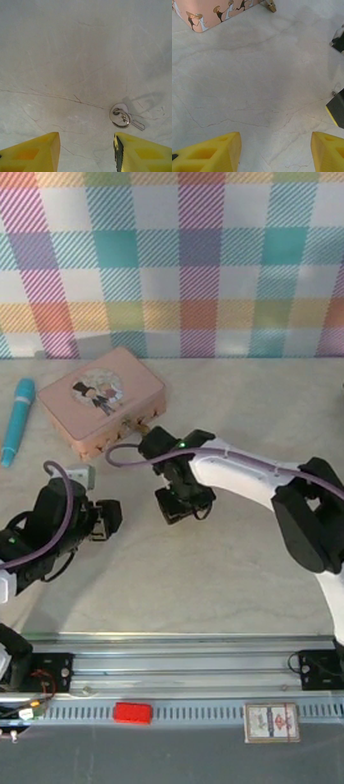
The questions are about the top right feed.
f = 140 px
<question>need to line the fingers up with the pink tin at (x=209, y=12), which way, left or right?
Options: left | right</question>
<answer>left</answer>
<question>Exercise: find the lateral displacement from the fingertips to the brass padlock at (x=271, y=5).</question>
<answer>Left 0.3 inches.</answer>
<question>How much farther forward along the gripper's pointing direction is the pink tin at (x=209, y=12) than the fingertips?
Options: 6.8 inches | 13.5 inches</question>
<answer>6.8 inches</answer>
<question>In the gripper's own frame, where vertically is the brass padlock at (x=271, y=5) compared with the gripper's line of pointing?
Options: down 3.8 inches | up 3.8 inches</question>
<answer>up 3.8 inches</answer>
